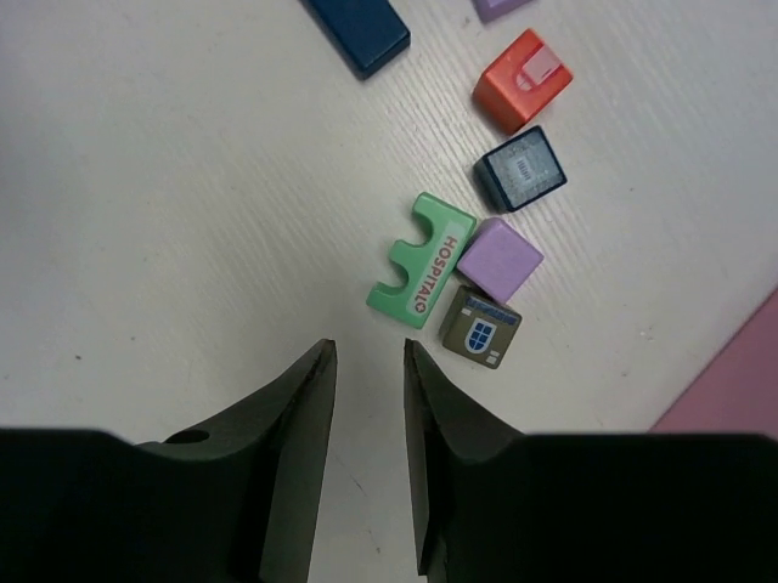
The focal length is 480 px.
Which of the blue block near [366, 29] or the purple block near [501, 260] would a wiper moving upward from the image's bottom border reach sooner? the purple block
Turned a quarter turn counterclockwise, would the purple block near [501, 260] sit above the blue block near [366, 29] in the picture? yes
Which of the blue block near [366, 29] or the purple block near [501, 260] could be slid right, as the camera sees it, without getting any closer to the other? the purple block
